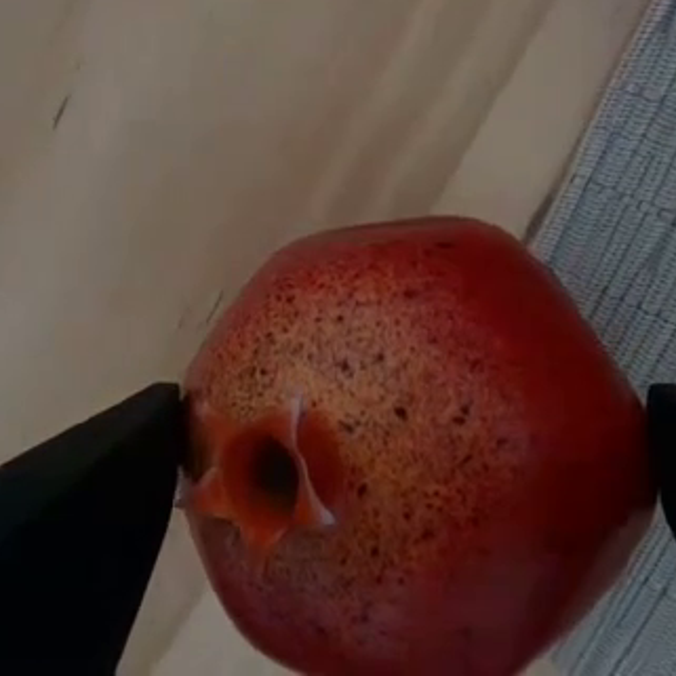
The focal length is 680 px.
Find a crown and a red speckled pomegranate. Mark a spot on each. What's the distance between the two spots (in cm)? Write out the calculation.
Crown: pixel (255, 470), depth ≈ 9.1 cm
Red speckled pomegranate: pixel (411, 468), depth ≈ 8.6 cm
Gap across the image ≈ 2.0 cm
Depth gap = 9.1 − 8.6 = 0.5 cm
Total distance = √(gap across the image² + depth gap²) = √(2.0² + 0.5²) = 2.1 cm
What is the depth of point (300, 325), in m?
0.093
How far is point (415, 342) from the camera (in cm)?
8.9
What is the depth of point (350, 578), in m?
0.088
